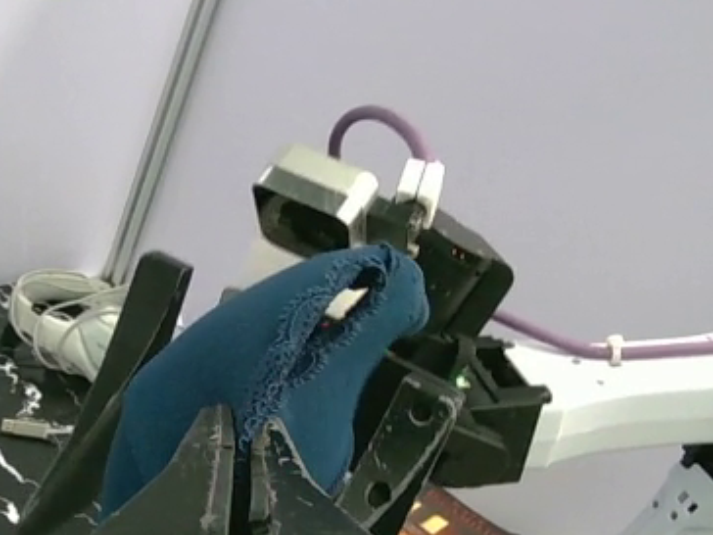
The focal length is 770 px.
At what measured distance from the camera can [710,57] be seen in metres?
0.79

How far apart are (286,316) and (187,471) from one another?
0.143ft

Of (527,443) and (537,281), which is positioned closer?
(527,443)

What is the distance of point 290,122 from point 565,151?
0.35m

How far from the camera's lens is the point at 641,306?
2.798ft

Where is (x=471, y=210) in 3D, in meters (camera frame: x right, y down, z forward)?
(0.130, -0.064, 0.918)

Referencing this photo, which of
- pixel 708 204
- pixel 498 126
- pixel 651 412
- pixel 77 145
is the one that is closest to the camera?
pixel 651 412

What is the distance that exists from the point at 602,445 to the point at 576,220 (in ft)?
1.52

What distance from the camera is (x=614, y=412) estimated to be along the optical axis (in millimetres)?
435

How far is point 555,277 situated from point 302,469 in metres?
0.80

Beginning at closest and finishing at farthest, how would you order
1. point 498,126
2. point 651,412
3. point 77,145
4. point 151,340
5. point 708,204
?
point 151,340
point 651,412
point 708,204
point 498,126
point 77,145

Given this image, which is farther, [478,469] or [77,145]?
[77,145]

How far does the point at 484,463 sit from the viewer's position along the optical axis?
1.293 feet

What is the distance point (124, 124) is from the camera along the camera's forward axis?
1.04 meters

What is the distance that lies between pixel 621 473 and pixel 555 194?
0.32 metres

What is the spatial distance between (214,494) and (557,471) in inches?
34.64

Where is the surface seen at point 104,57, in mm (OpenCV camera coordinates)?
(-314, -262, 943)

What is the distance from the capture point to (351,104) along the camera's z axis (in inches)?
38.18

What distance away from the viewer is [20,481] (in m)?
0.70

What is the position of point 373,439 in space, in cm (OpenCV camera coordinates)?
(0.6, 6.3, 27.6)

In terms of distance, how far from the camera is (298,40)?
38.98 inches

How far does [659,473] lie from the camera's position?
0.86 meters

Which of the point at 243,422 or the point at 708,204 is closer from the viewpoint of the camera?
the point at 243,422
